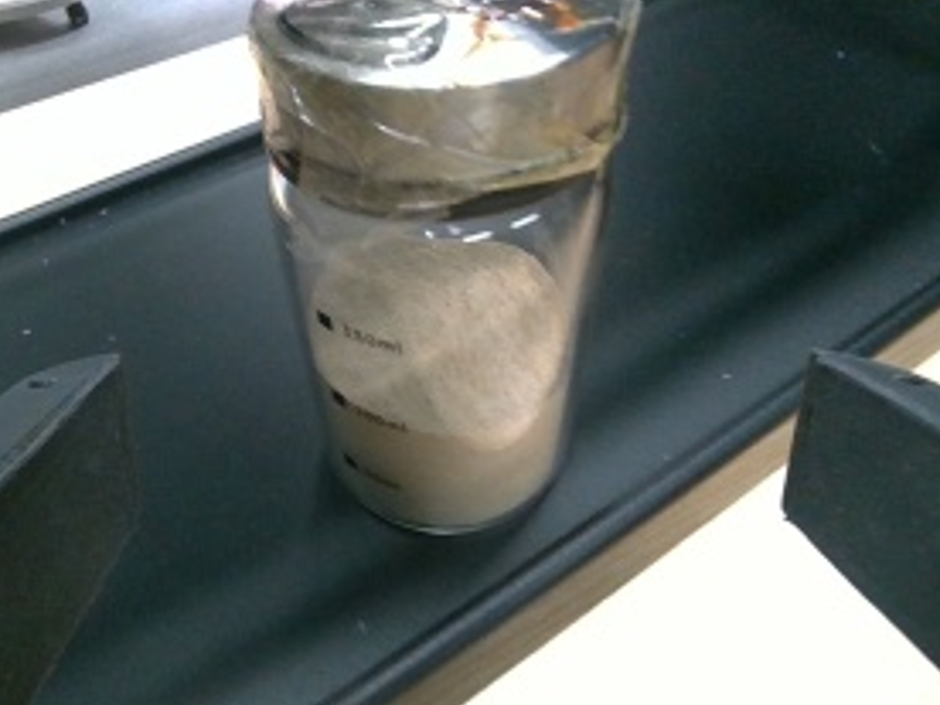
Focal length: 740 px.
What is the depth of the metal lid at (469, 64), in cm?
9.9
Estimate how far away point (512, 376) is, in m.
0.13
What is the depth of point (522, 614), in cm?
16.4
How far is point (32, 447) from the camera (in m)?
0.07
